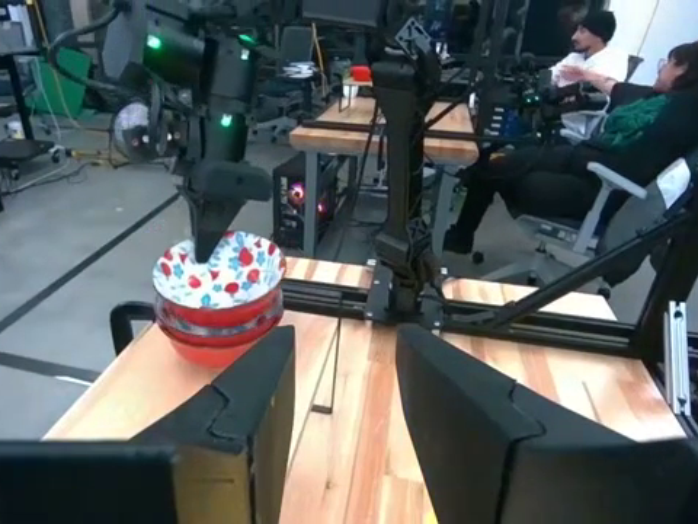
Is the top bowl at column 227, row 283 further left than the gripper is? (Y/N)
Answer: Y
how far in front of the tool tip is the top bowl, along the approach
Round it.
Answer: 0.34 meters
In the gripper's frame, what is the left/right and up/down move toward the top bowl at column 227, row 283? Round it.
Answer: left by 0.09 meters, then down by 0.12 meters
